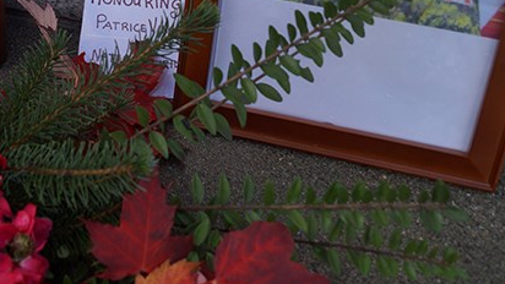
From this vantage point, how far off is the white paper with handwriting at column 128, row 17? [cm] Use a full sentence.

The scene depth at the white paper with handwriting at column 128, row 17 is 84.9 cm.

